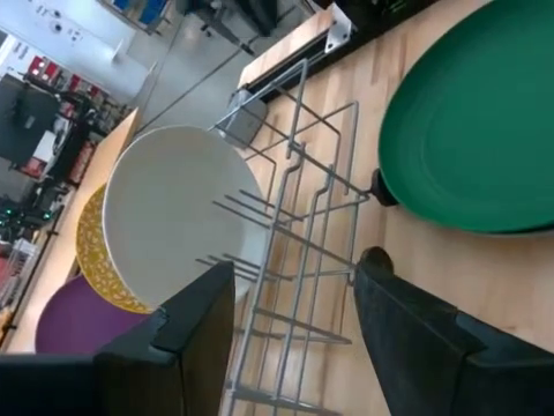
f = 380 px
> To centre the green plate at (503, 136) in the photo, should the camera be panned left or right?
right
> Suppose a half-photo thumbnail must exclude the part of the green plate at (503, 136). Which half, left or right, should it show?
left
